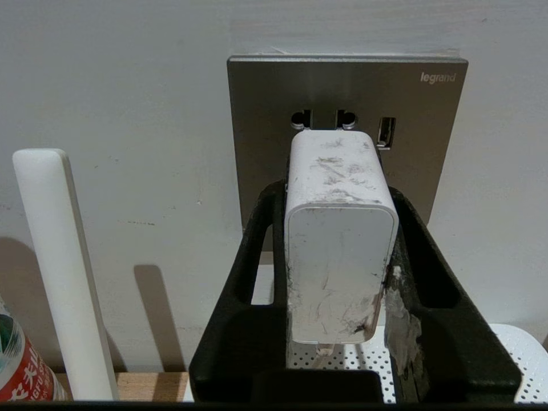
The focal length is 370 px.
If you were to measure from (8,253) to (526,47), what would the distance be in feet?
0.807

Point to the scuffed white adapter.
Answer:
[340,240]

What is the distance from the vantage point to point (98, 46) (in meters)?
0.138

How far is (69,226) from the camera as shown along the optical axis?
0.113 meters

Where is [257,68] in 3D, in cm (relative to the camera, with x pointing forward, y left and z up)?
(12.9, 0.6, 4.7)

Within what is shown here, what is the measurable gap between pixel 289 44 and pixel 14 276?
0.181 meters

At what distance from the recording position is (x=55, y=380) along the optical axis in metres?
0.170

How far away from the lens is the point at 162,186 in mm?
168

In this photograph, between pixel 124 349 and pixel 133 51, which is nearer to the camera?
pixel 133 51

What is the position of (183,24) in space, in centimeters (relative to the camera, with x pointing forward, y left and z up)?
(13.2, 3.1, 6.3)

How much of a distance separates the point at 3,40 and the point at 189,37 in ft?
0.216

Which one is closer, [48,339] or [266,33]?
[266,33]

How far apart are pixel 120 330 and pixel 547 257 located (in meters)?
0.239

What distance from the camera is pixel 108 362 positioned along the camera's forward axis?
5.23 inches

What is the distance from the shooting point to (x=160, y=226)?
0.591 ft

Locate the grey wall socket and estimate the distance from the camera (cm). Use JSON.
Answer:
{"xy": [276, 97], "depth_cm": 13.4}

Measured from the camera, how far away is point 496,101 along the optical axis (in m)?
0.141

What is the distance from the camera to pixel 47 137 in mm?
158
